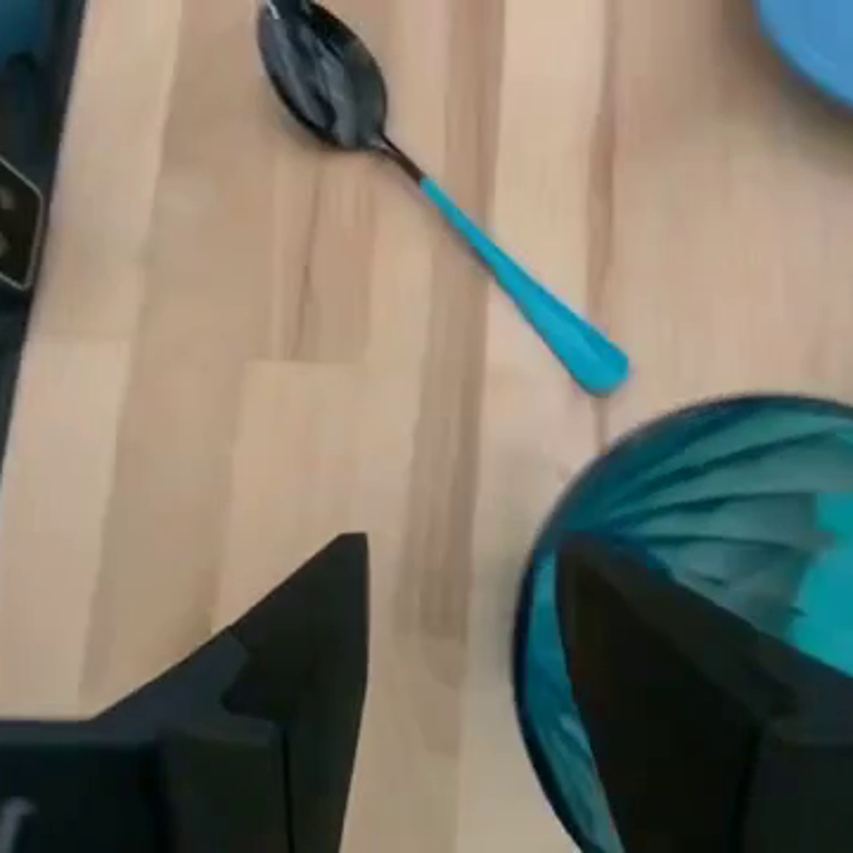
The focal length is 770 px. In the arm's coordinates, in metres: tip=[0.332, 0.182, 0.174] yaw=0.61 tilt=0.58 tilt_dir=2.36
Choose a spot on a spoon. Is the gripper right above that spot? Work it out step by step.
Spoon: pixel (321, 62)
Going straight down, the gripper lands at: (469, 578)
Error right in the picture: about -0.050 m
Error up in the picture: about 0.185 m
Picture right, in the arm's axes = (cos(yaw), sin(yaw)) = (cos(0.61), sin(0.61)) = (0.820, 0.573)
Picture up, in the arm's axes = (-sin(yaw), cos(yaw)) = (-0.573, 0.820)
Move = error right * picture right + error up * picture up = -0.050 * (0.820, 0.573) + 0.185 * (-0.573, 0.820) = (-0.147, 0.123) m
Goal = tip + move = (0.332, 0.182) + (-0.147, 0.123) = (0.185, 0.305) m
Length of the move = sqrt((-0.147)^2 + 0.123^2) = 0.192 m
Lined up (within 0.02 m)? 0.192 >= 0.02, so no
